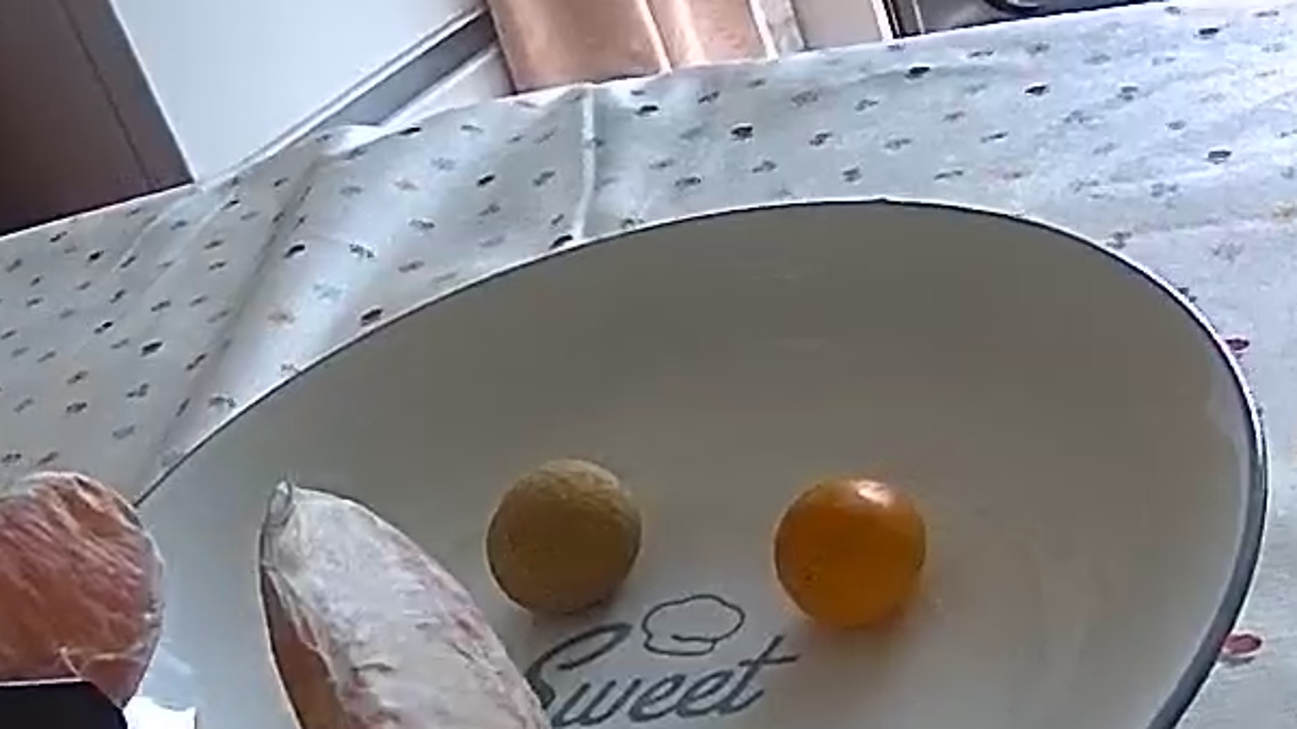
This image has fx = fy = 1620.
Q: Which half of the photo should I crop off to remove the orange at <844, 535>, left or right?
(A) right
(B) left
A: A
Q: Pulling the orange at <844, 535> to centre it in the picture: is the leading edge its left or right side?
(A) right
(B) left
A: B
